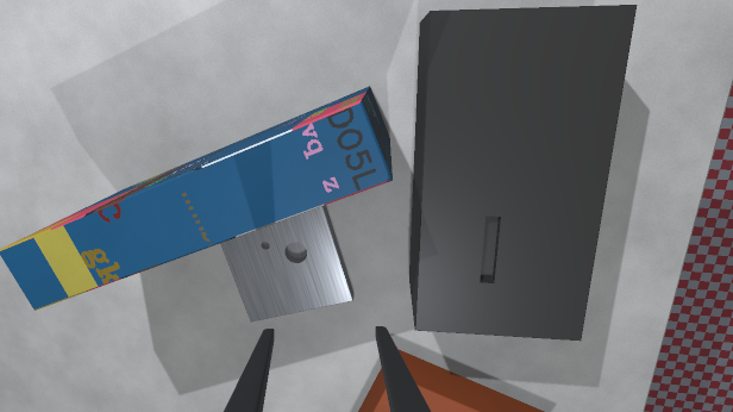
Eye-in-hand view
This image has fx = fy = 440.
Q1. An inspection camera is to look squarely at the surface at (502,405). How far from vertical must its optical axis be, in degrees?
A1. 90 degrees

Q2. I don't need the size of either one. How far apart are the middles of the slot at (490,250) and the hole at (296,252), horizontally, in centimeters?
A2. 11.1 centimeters

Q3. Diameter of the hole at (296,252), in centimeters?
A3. 1.5 centimeters

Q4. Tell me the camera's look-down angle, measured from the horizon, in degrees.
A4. 72 degrees

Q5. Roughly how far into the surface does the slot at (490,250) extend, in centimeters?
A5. 0.4 centimeters

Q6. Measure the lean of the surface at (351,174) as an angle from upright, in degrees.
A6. 90 degrees

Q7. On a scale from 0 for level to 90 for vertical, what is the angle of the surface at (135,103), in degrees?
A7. 0 degrees

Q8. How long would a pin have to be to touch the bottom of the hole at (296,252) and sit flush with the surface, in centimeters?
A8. 0.8 centimeters

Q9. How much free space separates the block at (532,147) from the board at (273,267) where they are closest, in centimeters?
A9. 3.8 centimeters

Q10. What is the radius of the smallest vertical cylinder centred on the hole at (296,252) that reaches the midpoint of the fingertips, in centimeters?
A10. 3.9 centimeters

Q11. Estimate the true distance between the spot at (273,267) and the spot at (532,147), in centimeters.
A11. 17.2 centimeters

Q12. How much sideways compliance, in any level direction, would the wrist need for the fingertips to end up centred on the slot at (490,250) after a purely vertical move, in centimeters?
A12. 7.4 centimeters

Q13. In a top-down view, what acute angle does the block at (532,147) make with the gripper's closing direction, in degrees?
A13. 90 degrees

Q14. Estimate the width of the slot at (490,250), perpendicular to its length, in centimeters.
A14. 0.7 centimeters

